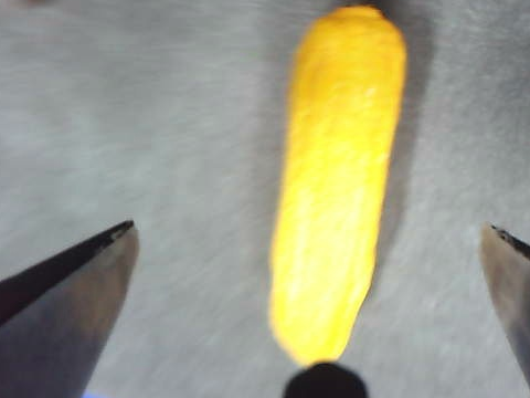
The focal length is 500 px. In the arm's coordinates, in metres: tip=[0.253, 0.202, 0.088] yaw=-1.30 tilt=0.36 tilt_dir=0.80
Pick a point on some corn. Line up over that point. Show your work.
Corn: pixel (337, 186)
Spot straight below the gripper: (340, 206)
Gap right in the picture ≈ -0.001 m
Gap up in the picture ≈ 0.008 m
Picture right, in the arm's axes = (cos(yaw), sin(yaw)) = (cos(-1.30), sin(-1.30)) = (0.267, -0.964)
Picture up, in the arm's axes = (-sin(yaw), cos(yaw)) = (0.964, 0.267)
Move = gap right × picture right + gap up × picture up = -0.001 × (0.267, -0.964) + 0.008 × (0.964, 0.267) = (0.007, 0.003) m
Target = tip + move = (0.253, 0.202) + (0.007, 0.003) = (0.260, 0.205) m
Length of the move = √(0.007² + 0.003²) = 0.008 m
Lined up already (within 0.02 m)? 0.008 < 0.02, so yes
